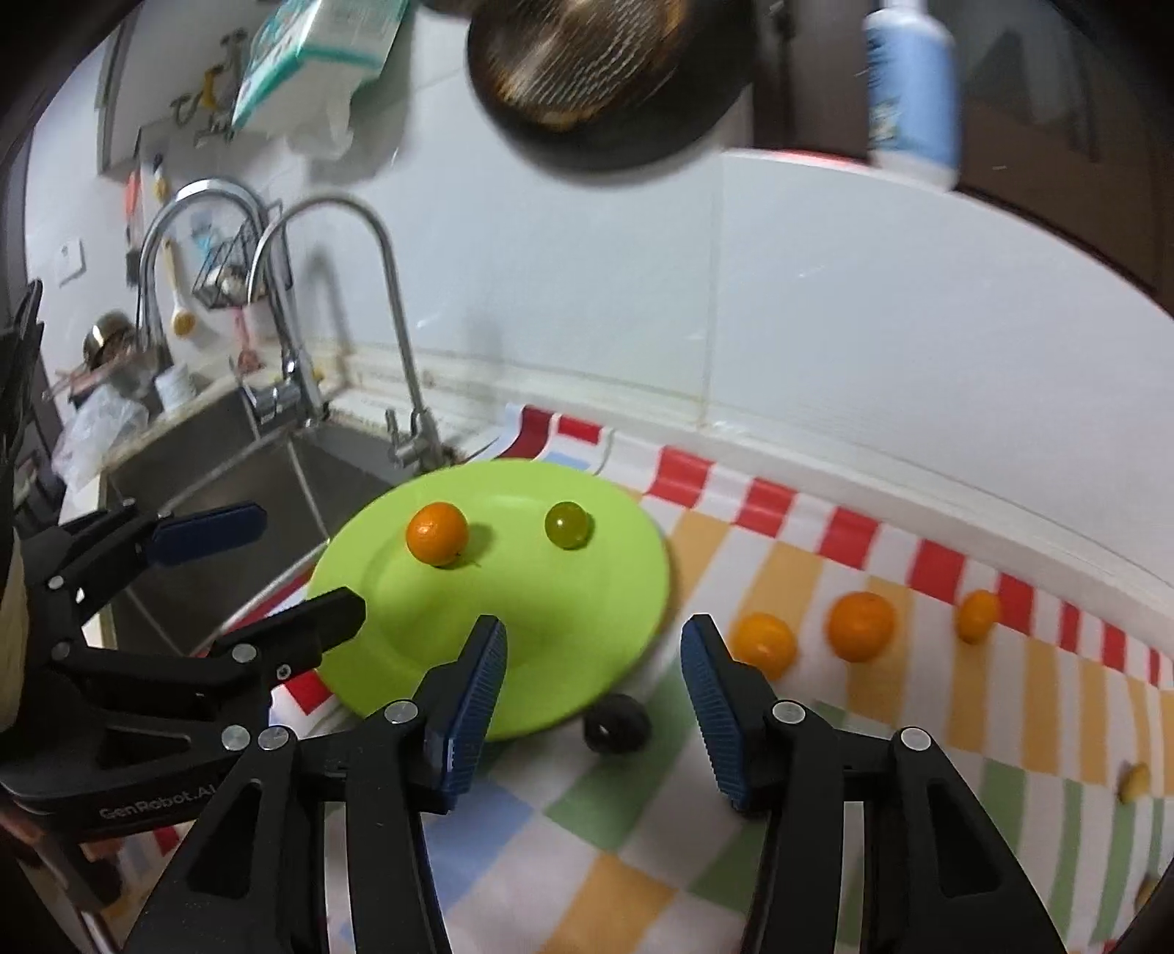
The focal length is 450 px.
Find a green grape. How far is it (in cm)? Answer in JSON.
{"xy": [567, 525], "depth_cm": 27.6}
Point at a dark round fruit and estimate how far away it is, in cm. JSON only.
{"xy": [617, 723], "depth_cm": 17.4}
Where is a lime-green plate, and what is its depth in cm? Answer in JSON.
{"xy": [573, 639], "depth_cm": 22.7}
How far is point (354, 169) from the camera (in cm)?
36.1
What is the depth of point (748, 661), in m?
0.204
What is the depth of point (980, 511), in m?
0.235
